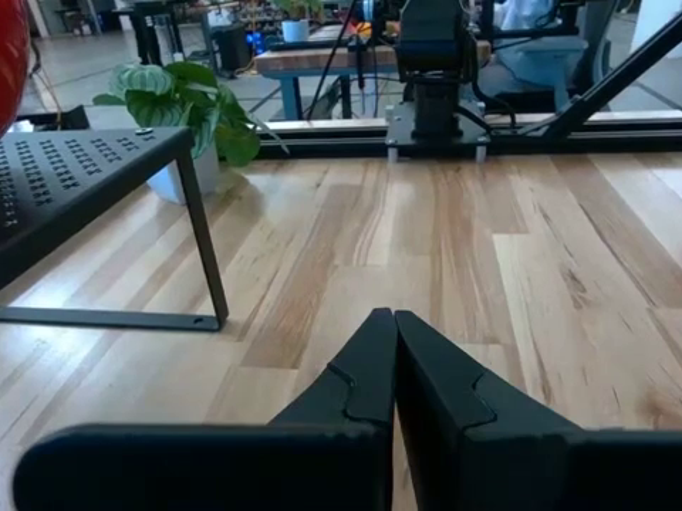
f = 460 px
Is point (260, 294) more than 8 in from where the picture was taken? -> Yep
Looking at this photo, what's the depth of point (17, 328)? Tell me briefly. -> Around 13.6 in.
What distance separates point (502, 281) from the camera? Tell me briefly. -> I'd say 13.8 in.
